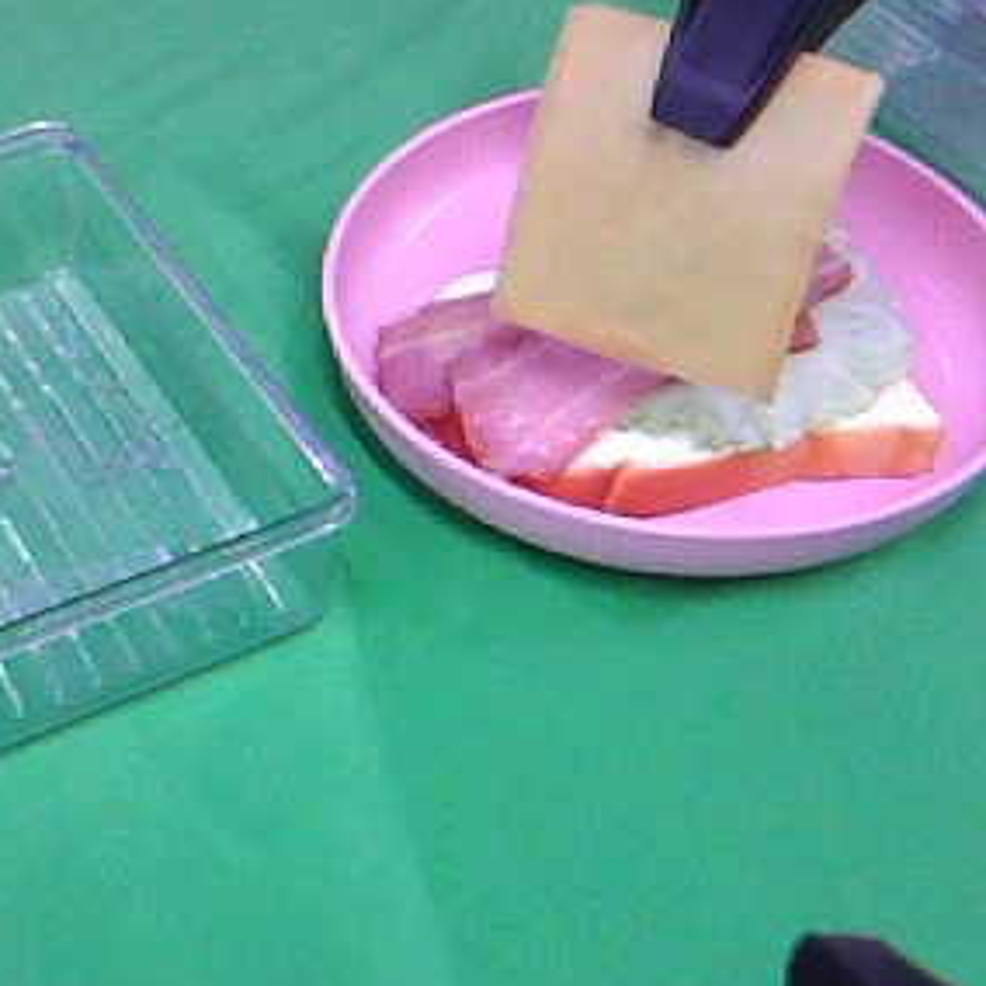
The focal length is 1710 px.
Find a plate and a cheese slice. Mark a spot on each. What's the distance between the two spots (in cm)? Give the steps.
Plate: at (425, 220), depth ≈ 56.1 cm
Cheese slice: at (657, 241), depth ≈ 45.2 cm
Difference in the image plane ≈ 5.9 cm
Depth difference = 56.1 - 45.2 = 10.9 cm
Total distance = √(difference in the image plane² + depth difference²) = √(5.9² + 10.9²) = 12.4 cm
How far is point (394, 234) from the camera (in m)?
0.55
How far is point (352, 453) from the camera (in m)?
0.51
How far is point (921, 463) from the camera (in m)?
0.49
